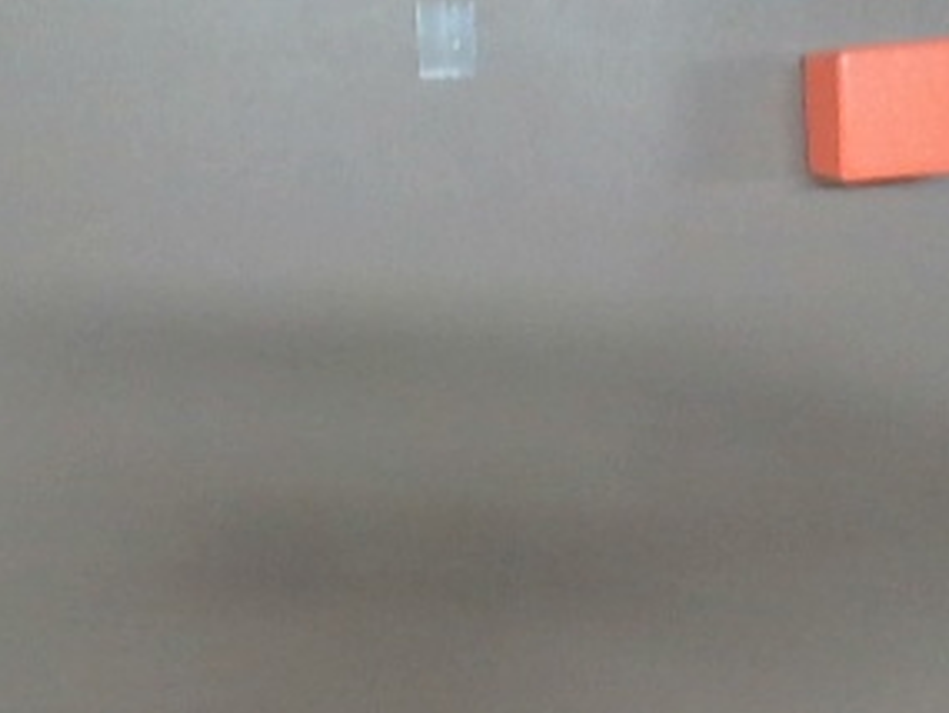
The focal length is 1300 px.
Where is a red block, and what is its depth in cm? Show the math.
Position in the image: (890, 101)
Edges: (884, 44), (891, 177)
Span in the image = √((891 - 884)² + (177 - 44)²) = 133 px
Physical span ≈ 5.0 cm
Distance from the camera = focal length · physical span / span in the image = 1300 · 5.0 / 133 = 48.9 cm
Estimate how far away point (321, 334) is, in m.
0.56
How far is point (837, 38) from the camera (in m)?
0.54
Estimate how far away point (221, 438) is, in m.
0.57
